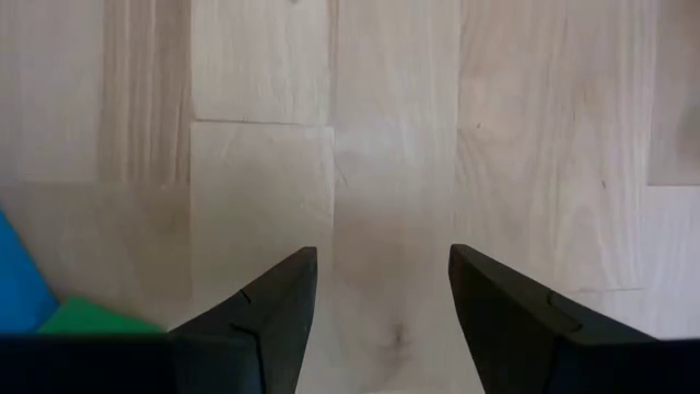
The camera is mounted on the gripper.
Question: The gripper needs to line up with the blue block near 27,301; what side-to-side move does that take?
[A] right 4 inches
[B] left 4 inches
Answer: B

